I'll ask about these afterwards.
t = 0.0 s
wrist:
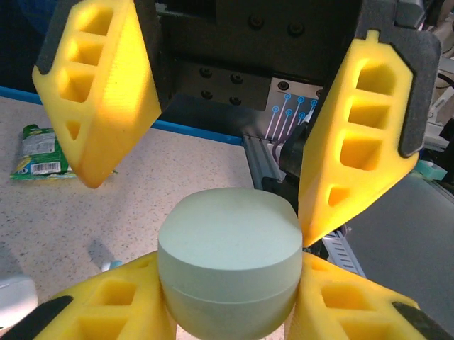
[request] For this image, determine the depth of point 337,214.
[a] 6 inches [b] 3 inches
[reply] [b] 3 inches
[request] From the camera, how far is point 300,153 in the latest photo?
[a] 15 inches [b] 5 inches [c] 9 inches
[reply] [a] 15 inches
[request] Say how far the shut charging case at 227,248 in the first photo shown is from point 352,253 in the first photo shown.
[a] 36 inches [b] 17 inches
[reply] [b] 17 inches
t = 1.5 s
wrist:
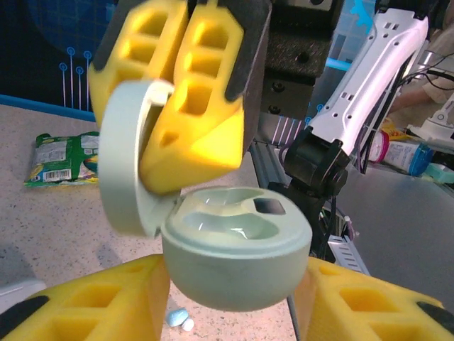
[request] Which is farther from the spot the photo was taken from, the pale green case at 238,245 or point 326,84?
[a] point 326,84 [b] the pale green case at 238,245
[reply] [a] point 326,84
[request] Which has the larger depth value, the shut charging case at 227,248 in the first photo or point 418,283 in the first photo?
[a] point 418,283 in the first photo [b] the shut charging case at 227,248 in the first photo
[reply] [a] point 418,283 in the first photo
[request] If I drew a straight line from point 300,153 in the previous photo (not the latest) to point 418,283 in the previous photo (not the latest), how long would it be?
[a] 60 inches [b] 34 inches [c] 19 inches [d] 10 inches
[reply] [d] 10 inches
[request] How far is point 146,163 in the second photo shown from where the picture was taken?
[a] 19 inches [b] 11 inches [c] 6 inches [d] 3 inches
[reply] [d] 3 inches
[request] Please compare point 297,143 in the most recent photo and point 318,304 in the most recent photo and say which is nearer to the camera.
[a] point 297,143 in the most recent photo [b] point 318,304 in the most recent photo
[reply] [b] point 318,304 in the most recent photo
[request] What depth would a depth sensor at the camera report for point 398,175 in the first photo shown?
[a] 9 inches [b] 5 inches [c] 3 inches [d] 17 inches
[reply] [c] 3 inches
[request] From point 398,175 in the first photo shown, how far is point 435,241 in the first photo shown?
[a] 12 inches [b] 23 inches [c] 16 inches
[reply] [b] 23 inches
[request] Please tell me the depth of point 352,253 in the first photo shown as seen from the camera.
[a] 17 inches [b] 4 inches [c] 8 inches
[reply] [a] 17 inches
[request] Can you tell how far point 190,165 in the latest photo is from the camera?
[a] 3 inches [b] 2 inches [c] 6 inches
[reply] [a] 3 inches
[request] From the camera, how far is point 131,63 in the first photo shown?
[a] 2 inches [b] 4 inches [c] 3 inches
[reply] [b] 4 inches
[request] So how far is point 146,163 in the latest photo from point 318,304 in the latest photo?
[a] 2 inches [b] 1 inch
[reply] [a] 2 inches
